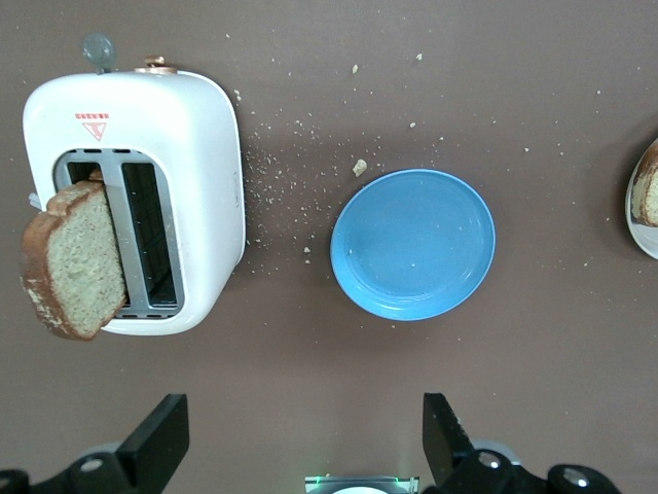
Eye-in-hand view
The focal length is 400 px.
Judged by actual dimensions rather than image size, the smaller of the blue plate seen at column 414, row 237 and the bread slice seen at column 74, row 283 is the bread slice.
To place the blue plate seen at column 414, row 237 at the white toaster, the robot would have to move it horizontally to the left in the image.
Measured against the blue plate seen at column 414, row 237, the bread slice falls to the left in the image.
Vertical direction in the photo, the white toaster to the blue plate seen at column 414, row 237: down.
